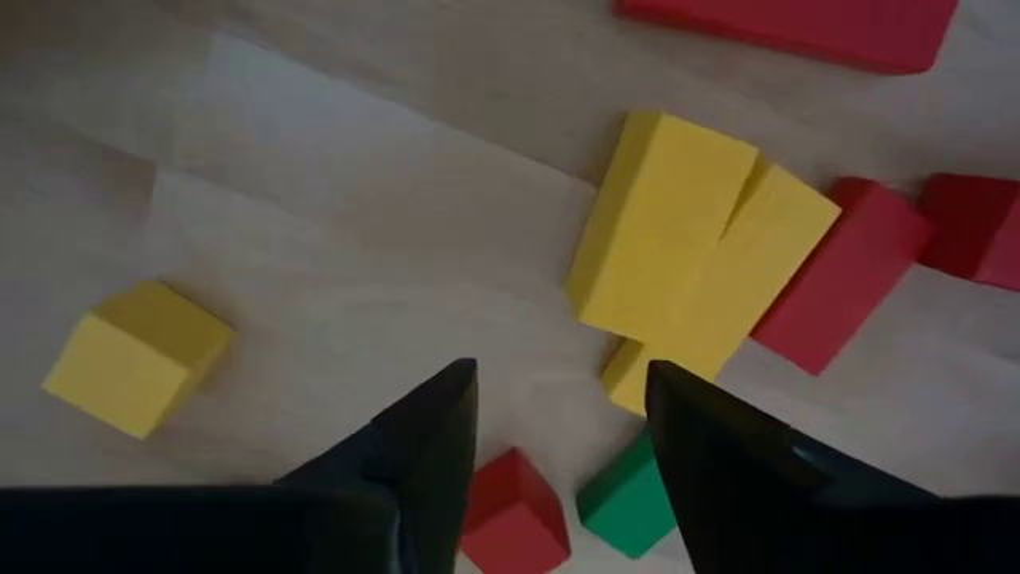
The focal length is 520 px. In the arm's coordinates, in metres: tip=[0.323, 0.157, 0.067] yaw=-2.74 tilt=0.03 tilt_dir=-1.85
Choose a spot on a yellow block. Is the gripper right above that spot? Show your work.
Yellow block: pixel (147, 343)
Spot straight below the gripper: (542, 279)
Offset right in the picture ≈ -0.111 m
Offset up in the picture ≈ -0.007 m
Picture right, in the arm's axes = (cos(yaw), sin(yaw)) = (cos(-2.74), sin(-2.74)) = (-0.920, -0.391)
Picture up, in the arm's axes = (-sin(yaw), cos(yaw)) = (0.391, -0.920)
Move = offset right · picture right + offset up · picture up = -0.111 · (-0.920, -0.391) + (-0.007) · (0.391, -0.920) = (0.099, 0.050) m
Goal = tip + move = (0.323, 0.157) + (0.099, 0.050) = (0.422, 0.207) m
Length of the move = √(0.099² + 0.050²) = 0.111 m
Lined up (within 0.02 m)? 0.111 ≥ 0.02, so no
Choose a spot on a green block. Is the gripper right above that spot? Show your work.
Green block: pixel (625, 509)
Spot straight below the gripper: (542, 279)
Offset right in the picture ≈ 0.030 m
Offset up in the picture ≈ -0.082 m
Picture right, in the arm's axes = (cos(yaw), sin(yaw)) = (cos(-2.74), sin(-2.74)) = (-0.920, -0.391)
Picture up, in the arm's axes = (-sin(yaw), cos(yaw)) = (0.391, -0.920)
Move = offset right · picture right + offset up · picture up = 0.030 · (-0.920, -0.391) + (-0.082) · (0.391, -0.920) = (-0.060, 0.064) m
Goal = tip + move = (0.323, 0.157) + (-0.060, 0.064) = (0.263, 0.221) m
Length of the move = √((-0.060)² + 0.064²) = 0.088 m
Lined up (within 0.02 m)? 0.088 ≥ 0.02, so no
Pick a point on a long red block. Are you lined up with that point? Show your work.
Long red block: pixel (872, 34)
Spot straight below the gripper: (542, 279)
Offset right in the picture ≈ 0.090 m
Offset up in the picture ≈ 0.073 m
Picture right, in the arm's axes = (cos(yaw), sin(yaw)) = (cos(-2.74), sin(-2.74)) = (-0.920, -0.391)
Picture up, in the arm's axes = (-sin(yaw), cos(yaw)) = (0.391, -0.920)
Move = offset right · picture right + offset up · picture up = 0.090 · (-0.920, -0.391) + 0.073 · (0.391, -0.920) = (-0.054, -0.102) m
Goal = tip + move = (0.323, 0.157) + (-0.054, -0.102) = (0.269, 0.055) m
Length of the move = √((-0.054)² + (-0.102)²) = 0.115 m
Lined up (within 0.02 m)? 0.115 ≥ 0.02, so no
